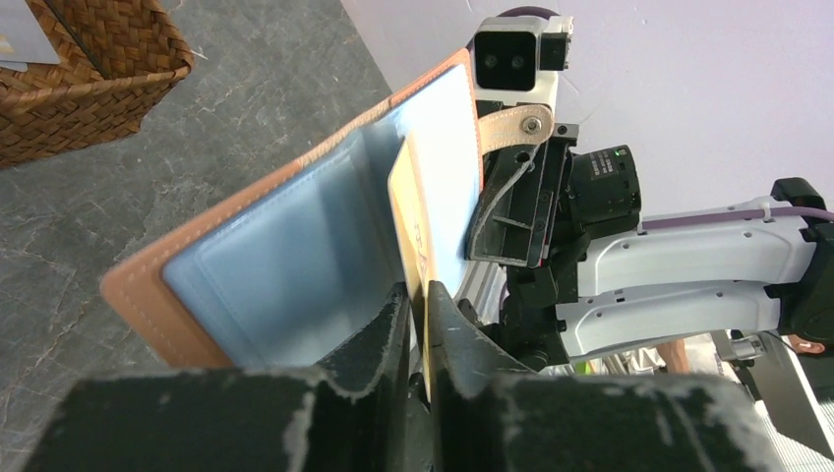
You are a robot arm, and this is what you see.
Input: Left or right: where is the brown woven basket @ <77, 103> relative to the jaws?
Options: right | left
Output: left
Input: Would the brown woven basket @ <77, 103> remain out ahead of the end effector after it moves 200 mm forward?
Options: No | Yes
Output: No
